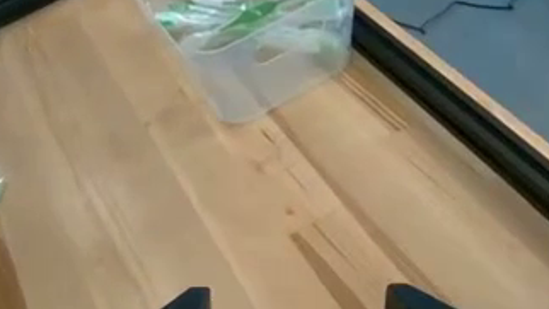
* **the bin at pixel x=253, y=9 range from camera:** 0.447 metres.
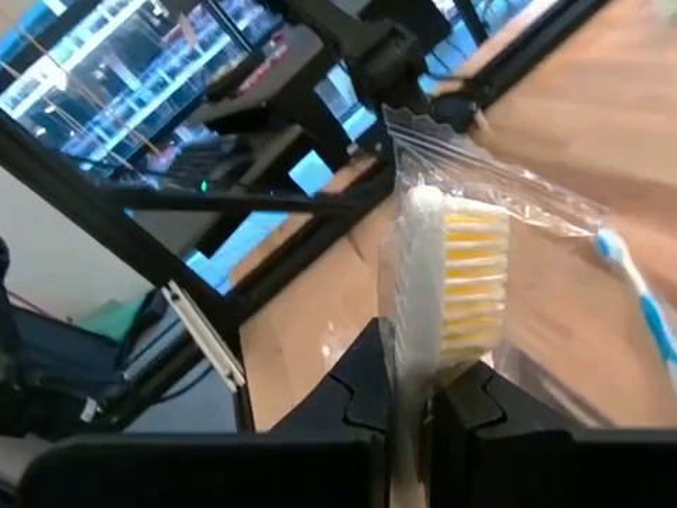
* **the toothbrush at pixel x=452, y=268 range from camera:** 0.069 metres.
